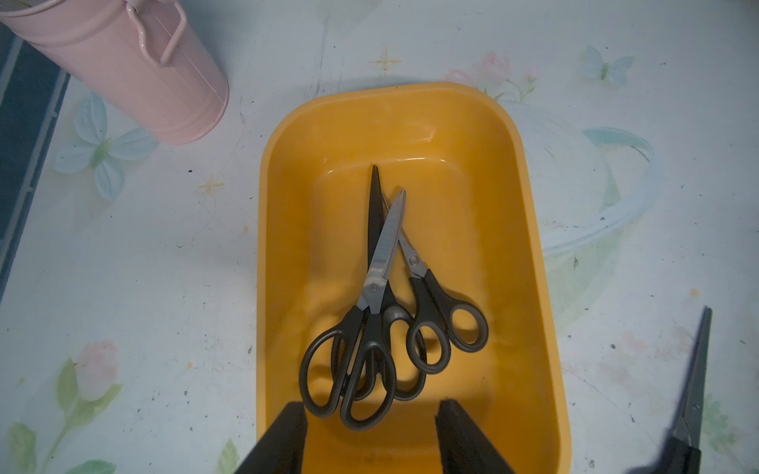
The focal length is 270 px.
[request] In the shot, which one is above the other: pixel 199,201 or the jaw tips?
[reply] pixel 199,201
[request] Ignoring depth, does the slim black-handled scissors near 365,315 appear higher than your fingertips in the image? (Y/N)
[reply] Y
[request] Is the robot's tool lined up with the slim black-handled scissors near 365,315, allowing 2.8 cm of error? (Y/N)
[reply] N
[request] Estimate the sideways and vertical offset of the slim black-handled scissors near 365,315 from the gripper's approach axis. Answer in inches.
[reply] left 0.2 in, then down 1.6 in
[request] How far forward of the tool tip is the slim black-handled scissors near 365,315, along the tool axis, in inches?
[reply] ~3.6 in
